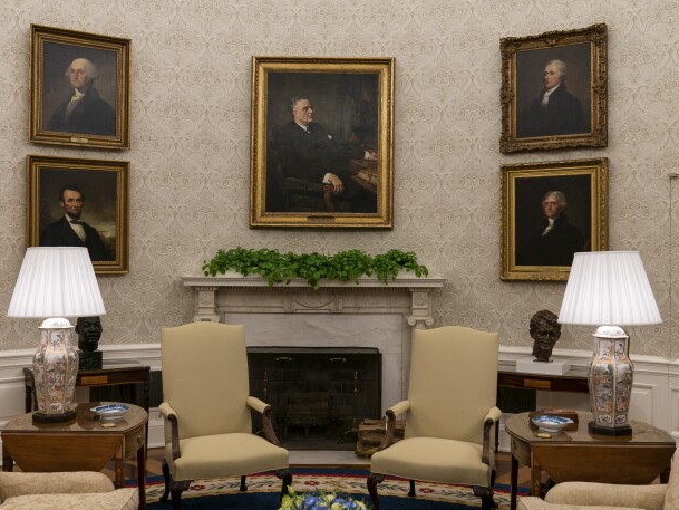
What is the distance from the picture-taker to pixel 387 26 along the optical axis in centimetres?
636

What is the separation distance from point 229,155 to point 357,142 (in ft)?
3.97

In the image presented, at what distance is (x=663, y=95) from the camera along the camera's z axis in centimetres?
552

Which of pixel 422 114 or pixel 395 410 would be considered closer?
pixel 395 410

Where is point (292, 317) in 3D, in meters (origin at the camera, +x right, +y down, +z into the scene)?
(-0.43, 0.57, 6.16)

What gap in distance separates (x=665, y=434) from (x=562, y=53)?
3513mm

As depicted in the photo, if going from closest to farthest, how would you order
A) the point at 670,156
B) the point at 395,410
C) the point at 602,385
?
the point at 602,385 → the point at 395,410 → the point at 670,156

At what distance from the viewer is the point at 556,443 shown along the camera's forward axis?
3.52 m

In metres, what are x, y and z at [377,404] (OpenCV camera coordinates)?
(0.33, 1.32, 5.98)

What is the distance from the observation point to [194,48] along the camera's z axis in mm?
6246

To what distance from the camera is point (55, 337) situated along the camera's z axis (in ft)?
12.5

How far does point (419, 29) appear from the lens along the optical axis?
6313 millimetres

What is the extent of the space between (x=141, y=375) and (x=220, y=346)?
116 centimetres

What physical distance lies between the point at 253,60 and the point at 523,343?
11.7 ft

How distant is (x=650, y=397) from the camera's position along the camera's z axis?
5490 mm

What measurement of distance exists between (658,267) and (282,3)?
4.08 m

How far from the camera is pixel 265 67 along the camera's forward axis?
6.29 meters

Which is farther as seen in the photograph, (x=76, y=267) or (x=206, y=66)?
(x=206, y=66)

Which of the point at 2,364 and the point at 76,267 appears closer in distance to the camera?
the point at 76,267

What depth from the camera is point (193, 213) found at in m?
6.23

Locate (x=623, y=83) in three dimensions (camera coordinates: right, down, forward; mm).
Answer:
(2383, -1440, 5698)

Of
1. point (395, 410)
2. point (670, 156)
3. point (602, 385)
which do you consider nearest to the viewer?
point (602, 385)

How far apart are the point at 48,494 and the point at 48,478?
94mm
